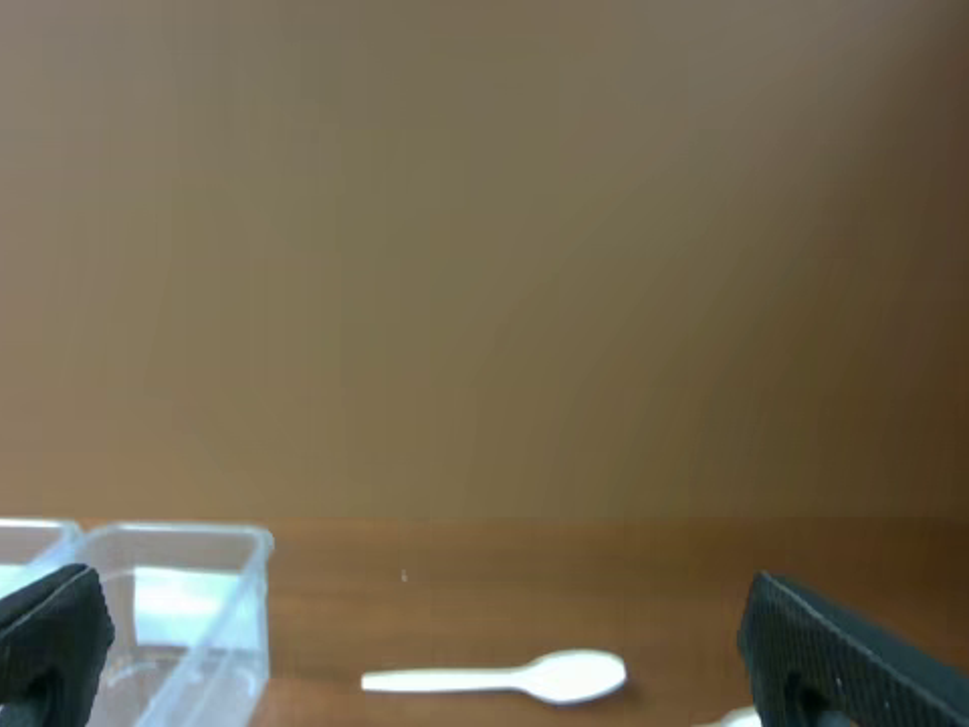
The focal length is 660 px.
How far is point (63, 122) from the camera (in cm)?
57.7
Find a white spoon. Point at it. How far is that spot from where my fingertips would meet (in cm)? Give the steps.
Where the fingertips would meet: at (422, 601), depth ≈ 9.5 cm
White spoon: at (566, 677), depth ≈ 41.4 cm
Ahead = object depth - fingertip depth = 41.4 - 9.5 = 31.9 cm
Right of the fingertips ≈ 9.1 cm
Down from the fingertips ≈ 16.6 cm
Straight-line distance = √(ahead² + right² + down²) = √(31.9² + 9.1² + 16.6²) = 37.1 cm
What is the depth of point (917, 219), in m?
0.543
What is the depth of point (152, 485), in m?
0.667
